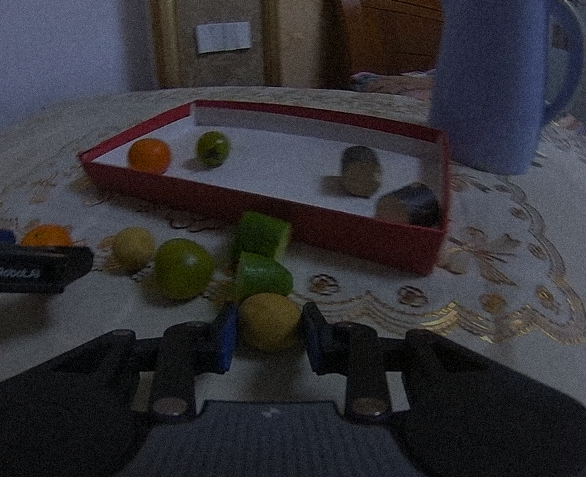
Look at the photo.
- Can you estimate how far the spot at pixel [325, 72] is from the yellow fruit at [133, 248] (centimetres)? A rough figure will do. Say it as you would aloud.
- One hundred twenty centimetres
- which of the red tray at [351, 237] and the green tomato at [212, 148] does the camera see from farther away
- The green tomato
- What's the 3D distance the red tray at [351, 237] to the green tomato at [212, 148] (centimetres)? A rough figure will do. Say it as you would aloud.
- Seventeen centimetres
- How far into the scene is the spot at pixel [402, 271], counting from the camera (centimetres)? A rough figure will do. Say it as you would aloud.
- Twenty-one centimetres
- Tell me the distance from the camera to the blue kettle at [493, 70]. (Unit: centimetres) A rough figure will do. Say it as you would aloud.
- Twenty-eight centimetres
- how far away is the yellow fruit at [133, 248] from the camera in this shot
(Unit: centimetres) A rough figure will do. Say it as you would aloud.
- Twenty centimetres
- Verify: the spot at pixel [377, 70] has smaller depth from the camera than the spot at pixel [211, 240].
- No
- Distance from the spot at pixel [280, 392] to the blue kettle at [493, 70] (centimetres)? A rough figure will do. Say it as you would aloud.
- Thirty-six centimetres
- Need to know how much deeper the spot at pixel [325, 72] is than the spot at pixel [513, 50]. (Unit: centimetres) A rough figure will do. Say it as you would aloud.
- Ninety-three centimetres
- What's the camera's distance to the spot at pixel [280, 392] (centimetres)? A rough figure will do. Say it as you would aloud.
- Fourteen centimetres
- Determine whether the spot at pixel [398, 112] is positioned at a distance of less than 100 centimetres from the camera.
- Yes
